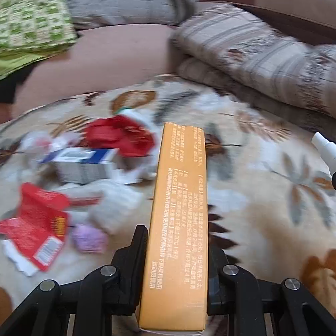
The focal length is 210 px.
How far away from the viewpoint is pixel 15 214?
19.8 cm

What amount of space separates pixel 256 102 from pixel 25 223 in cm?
58.4

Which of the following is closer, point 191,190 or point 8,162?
point 191,190

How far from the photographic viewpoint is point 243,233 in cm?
20.4

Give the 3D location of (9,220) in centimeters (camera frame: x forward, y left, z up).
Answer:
(17.9, 18.4, -5.8)

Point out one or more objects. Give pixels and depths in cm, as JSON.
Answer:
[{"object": "long orange box", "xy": [179, 209], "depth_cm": 8.1}]

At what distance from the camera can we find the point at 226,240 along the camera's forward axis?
0.644ft

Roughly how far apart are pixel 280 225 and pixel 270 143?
19.7 centimetres

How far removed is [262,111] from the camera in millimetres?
491

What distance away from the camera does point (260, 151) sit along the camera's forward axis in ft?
1.10

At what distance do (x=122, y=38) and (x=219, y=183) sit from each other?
1.926ft

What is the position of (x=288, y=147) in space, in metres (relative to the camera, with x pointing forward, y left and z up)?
(0.353, -0.236, 0.043)

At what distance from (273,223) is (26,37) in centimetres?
66.6

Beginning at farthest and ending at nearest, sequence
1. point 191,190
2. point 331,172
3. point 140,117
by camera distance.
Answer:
point 140,117 → point 331,172 → point 191,190

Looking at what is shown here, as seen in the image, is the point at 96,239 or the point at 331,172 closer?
the point at 331,172

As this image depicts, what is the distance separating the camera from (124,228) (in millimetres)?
205

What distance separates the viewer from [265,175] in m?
0.29

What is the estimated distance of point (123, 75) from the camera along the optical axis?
596 millimetres
